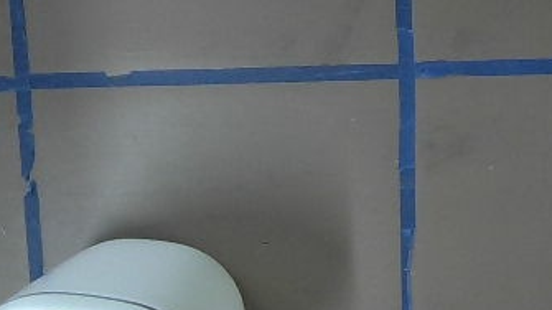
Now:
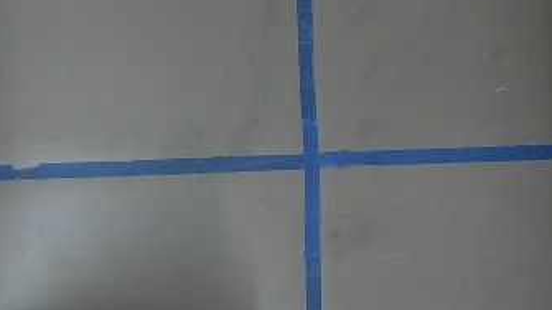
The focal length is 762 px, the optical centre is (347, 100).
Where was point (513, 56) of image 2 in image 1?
out of view
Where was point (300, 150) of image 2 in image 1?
[395, 60]
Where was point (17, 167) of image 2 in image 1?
[109, 74]
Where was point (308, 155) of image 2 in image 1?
[403, 65]
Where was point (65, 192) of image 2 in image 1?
[157, 100]
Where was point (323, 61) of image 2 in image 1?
out of view
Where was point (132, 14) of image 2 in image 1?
out of view
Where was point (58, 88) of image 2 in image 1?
out of view
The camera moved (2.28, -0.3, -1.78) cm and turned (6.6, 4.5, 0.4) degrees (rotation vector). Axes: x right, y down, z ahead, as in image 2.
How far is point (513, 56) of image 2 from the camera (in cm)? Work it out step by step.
Same point in image 1: out of view, so can't triangulate
Depth by eye ≈ 49.7 cm
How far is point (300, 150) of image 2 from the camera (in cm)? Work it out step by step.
Same point in image 1: (395, 60)
Lens distortion: small
Corrected for the turn = (395, 60) rotated by (-6.6, -4.5, -0.4) degrees = (335, 148)
Shift in x = 335 − 300 = 35 px
Pixels from centre = 335 − 347 = -12 px
Depth = (focal length × move right − pixels from centre × move ahead) ÷ shift = (762 × 2.28 − (-12) × (-1.78)) ÷ 35 = (1737.36 − 21.36) ÷ 35 = 1716 ÷ 35 = 49.0 cm
